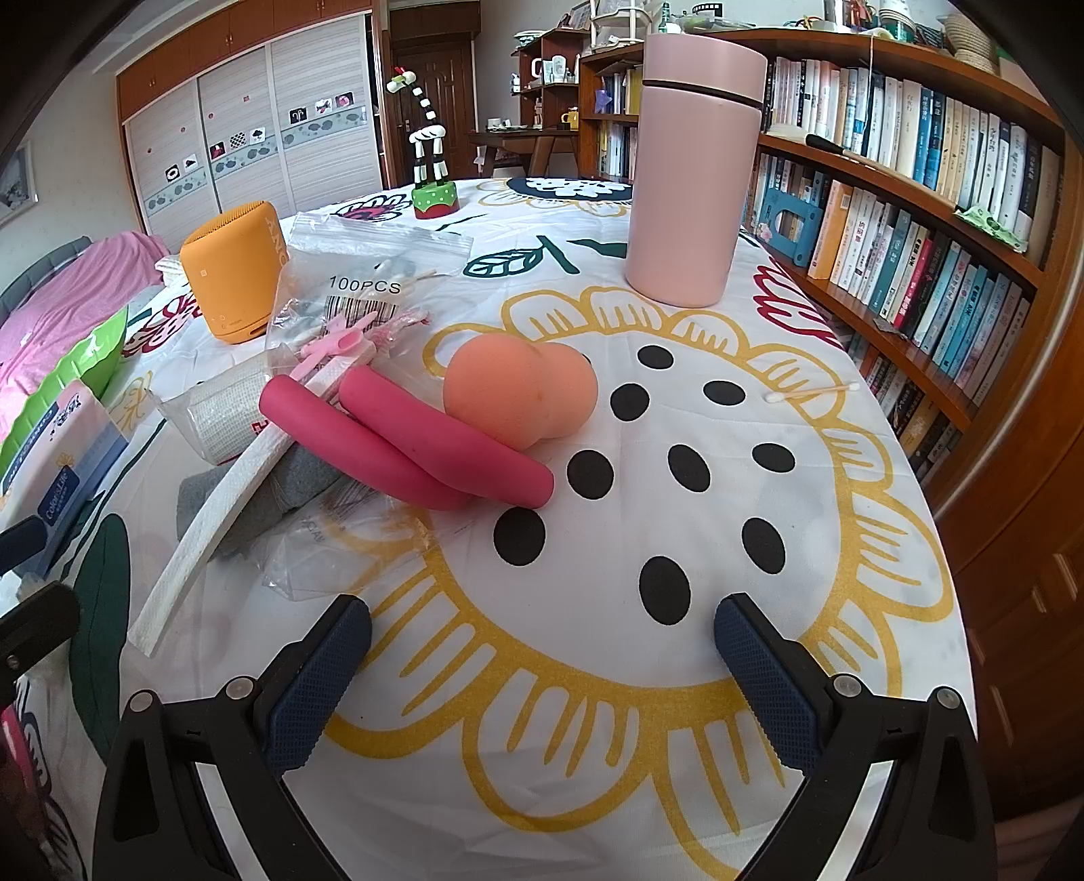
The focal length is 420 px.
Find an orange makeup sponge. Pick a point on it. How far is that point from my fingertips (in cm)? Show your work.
Where the fingertips would meet: at (548, 592), depth ≈ 12.9 cm
Orange makeup sponge: at (517, 390), depth ≈ 11.6 cm
Ahead = object depth − fingertip depth = 11.6 − 12.9 = -1.3 cm
Right of the fingertips ≈ -0.9 cm
Down from the fingertips ≈ -6.1 cm
Total distance = √(ahead² + right² + down²) = √((-1.3)² + (-0.9)² + (-6.1)²) = 6.3 cm
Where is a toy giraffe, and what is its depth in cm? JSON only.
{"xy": [434, 197], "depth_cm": 32.5}
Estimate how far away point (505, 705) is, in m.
0.096
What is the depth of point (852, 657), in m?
0.094
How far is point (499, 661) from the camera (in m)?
0.103
